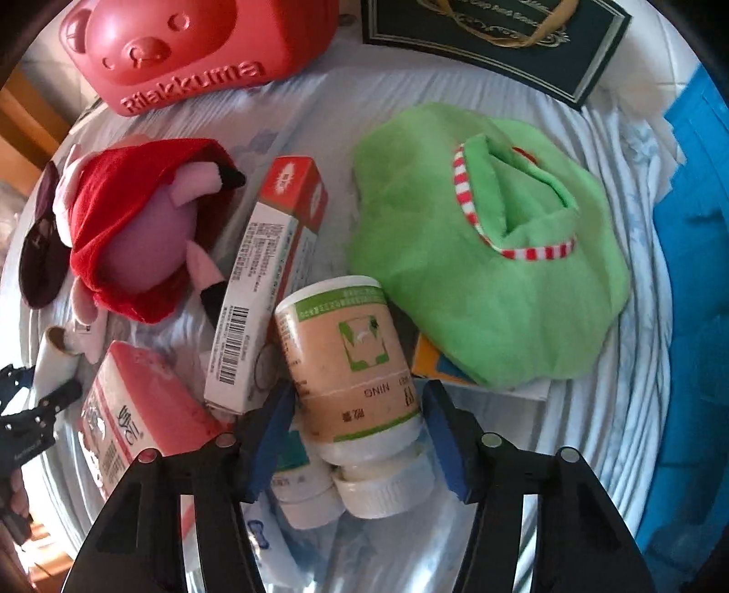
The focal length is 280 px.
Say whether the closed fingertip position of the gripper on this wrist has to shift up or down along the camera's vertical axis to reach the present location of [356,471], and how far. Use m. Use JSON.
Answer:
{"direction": "down", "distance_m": 0.028}

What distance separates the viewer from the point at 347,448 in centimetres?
9.8

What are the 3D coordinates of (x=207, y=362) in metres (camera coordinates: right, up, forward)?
(-0.086, -0.030, 0.142)

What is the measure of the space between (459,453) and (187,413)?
0.124 meters

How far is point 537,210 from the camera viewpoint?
12.6 cm

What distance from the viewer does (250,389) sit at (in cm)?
11.4

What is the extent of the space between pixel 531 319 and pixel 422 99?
20.5 centimetres

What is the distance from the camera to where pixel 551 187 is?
0.136 metres

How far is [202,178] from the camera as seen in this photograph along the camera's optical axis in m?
0.127

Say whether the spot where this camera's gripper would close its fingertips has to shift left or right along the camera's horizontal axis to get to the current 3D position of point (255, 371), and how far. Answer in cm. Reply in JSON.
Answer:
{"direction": "left", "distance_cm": 4.6}

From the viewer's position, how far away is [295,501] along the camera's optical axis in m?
0.111

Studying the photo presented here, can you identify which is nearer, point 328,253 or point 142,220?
point 142,220

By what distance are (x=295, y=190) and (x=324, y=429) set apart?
11.2 cm

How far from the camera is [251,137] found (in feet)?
0.609

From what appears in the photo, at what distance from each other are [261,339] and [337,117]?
0.180m

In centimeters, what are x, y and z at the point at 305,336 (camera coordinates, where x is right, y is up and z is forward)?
(-2.0, -1.0, 10.4)

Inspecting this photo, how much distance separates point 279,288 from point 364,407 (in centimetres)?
6.4

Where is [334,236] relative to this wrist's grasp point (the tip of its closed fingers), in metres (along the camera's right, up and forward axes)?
(-0.015, 0.080, 0.033)

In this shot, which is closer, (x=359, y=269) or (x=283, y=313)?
(x=283, y=313)

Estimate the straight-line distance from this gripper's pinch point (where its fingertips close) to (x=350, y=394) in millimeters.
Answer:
31

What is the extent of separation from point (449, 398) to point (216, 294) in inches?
5.06

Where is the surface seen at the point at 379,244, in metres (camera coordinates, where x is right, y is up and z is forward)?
(0.010, 0.033, 0.139)

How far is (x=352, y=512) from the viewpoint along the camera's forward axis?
0.104m

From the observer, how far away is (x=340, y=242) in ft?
0.530

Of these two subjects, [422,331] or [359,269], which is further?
[359,269]
